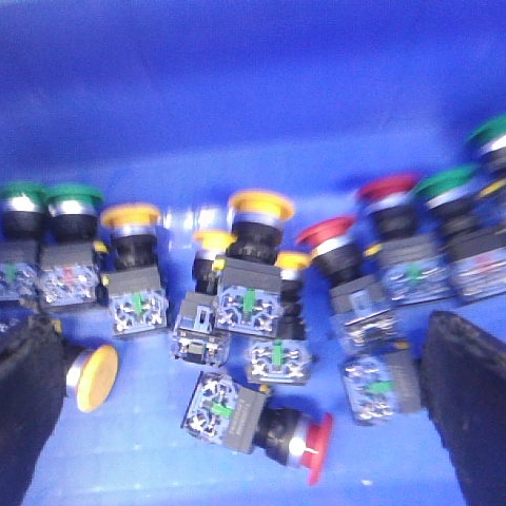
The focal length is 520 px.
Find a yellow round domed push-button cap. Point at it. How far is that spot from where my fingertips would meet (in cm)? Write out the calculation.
Where the fingertips would meet: pixel (234, 379), depth ≈ 11.6 cm
Yellow round domed push-button cap: pixel (100, 369), depth ≈ 29.5 cm
Ahead = object depth − fingertip depth = 29.5 − 11.6 = 17.9 cm
Right of the fingertips ≈ -7.6 cm
Down from the fingertips ≈ 4.5 cm
Straight-line distance = √(ahead² + right² + down²) = √(17.9² + (-7.6)² + 4.5²) = 20.0 cm
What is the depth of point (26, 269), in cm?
31.5
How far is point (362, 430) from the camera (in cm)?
29.7
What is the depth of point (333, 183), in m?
0.34
